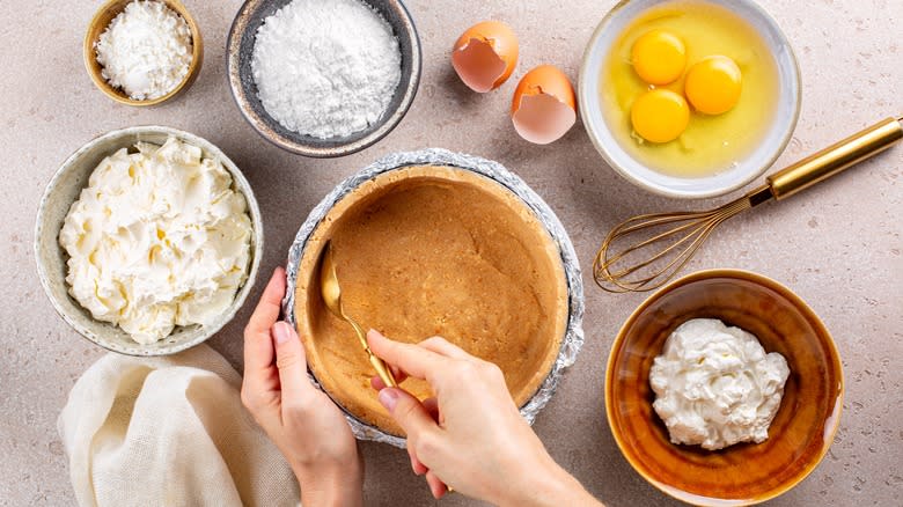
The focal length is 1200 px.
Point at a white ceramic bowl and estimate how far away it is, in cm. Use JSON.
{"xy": [58, 256], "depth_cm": 83.5}
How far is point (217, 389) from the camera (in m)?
0.864
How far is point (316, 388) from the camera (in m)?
0.806
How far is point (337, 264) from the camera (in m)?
0.850
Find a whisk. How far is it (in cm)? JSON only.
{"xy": [692, 229], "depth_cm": 89.0}
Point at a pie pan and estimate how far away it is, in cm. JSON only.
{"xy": [405, 302], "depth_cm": 85.5}
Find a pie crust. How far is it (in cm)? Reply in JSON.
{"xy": [432, 281], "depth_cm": 85.5}
